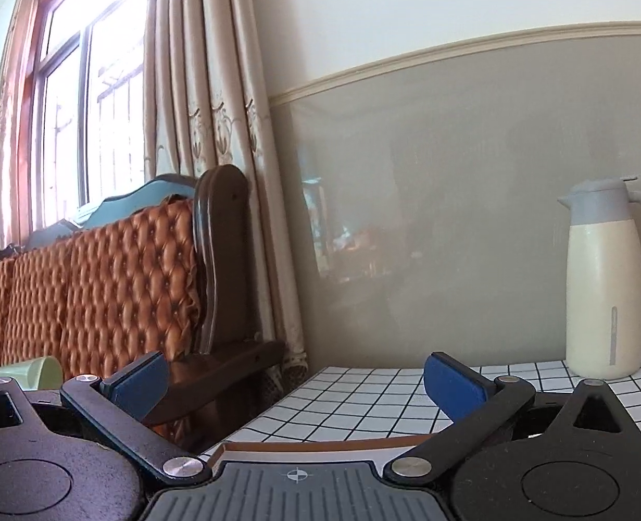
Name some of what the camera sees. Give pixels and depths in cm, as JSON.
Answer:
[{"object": "desk", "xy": [381, 401], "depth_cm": 52.2}]

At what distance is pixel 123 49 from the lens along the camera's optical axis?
121.0 centimetres

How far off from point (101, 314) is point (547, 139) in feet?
3.039

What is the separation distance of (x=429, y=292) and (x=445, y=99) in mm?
346

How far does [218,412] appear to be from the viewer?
0.567 m

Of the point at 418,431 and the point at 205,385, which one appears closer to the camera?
the point at 418,431

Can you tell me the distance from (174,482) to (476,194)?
65.3 cm

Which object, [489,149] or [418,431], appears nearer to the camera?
[418,431]

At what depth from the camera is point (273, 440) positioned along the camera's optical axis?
17.19 inches

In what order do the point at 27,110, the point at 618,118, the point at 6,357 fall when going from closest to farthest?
the point at 618,118 → the point at 6,357 → the point at 27,110

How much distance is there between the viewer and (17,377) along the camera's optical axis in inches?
28.24

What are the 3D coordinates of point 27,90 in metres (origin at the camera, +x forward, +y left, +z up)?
(1.489, 1.544, 0.912)

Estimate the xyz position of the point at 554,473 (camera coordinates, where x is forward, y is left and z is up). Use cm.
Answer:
(5.3, -4.3, -3.8)

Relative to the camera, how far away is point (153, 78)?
0.809 m

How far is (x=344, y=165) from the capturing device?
0.721 meters

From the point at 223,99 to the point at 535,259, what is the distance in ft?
2.209

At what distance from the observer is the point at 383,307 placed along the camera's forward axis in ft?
2.311

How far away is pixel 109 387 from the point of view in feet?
0.309
